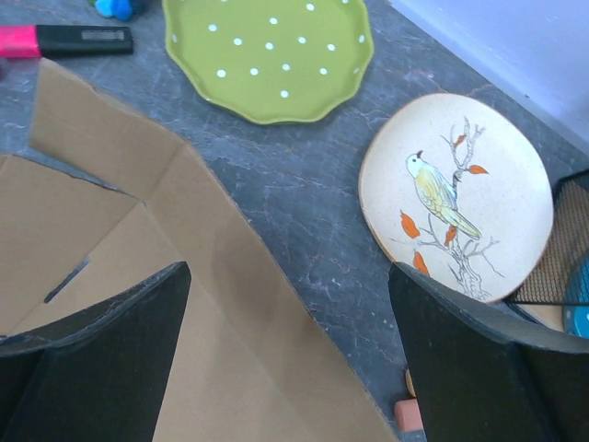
How far from the point at (568, 270) is the point at (361, 215)? Report lengths in inches. Use a full sentence.
Taking depth into account, the point at (361, 215) and the point at (568, 270) are 8.6 inches apart.
Say whether the box near (221, 359) sits closer to the lens than the bird plate near (456, 193) does.
Yes
Camera-to-point at (423, 184) range? Report lengths in inches. Use a full sentence.
Along the camera's viewing axis, the point at (423, 184) is 13.7 inches out.
Between the point at (185, 409) and the point at (538, 92), which is at greater depth? Use a full sentence.
Between the point at (185, 409) and the point at (538, 92), the more distant from the lens is the point at (538, 92).
